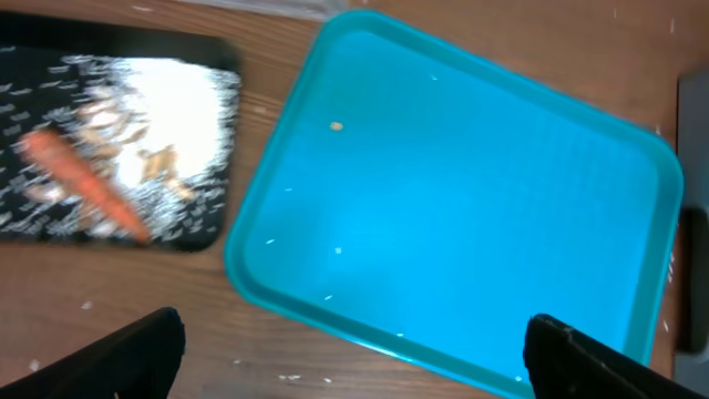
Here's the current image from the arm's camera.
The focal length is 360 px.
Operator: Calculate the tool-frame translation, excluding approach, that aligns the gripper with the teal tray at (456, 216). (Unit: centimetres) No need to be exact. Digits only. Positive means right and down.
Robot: [10, 10]
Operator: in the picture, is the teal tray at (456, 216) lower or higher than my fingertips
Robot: higher
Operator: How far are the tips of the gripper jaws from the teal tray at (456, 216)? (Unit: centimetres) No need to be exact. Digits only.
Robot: 28
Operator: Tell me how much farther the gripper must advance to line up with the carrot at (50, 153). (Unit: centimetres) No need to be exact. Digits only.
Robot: 20
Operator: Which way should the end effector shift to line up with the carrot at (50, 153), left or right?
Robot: left
